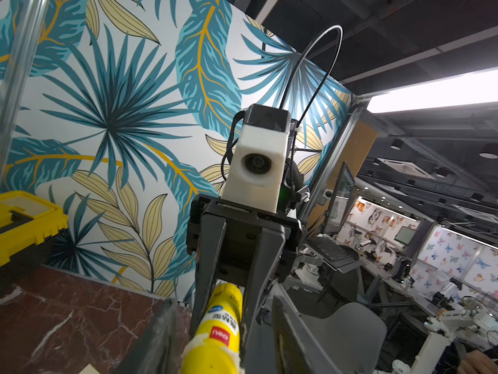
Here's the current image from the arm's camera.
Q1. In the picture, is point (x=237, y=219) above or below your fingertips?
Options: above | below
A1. above

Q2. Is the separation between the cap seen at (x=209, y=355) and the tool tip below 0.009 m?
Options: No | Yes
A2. No

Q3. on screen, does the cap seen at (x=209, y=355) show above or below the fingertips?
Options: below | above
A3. below

